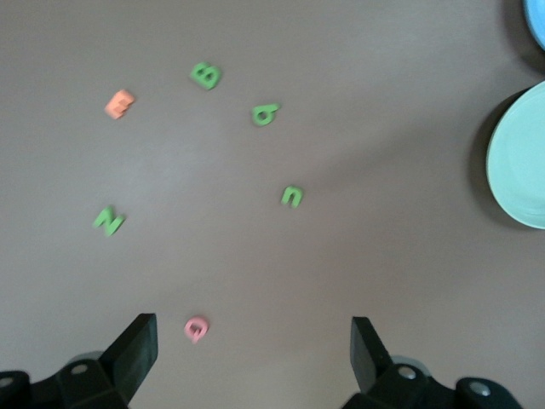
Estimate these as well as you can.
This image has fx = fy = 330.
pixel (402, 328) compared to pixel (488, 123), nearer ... pixel (488, 123)
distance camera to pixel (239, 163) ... 0.445 m
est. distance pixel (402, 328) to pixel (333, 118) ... 0.331 m
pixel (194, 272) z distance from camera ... 0.480 m
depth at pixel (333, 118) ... 0.432 m
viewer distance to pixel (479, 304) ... 0.492 m
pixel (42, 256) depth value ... 0.474 m
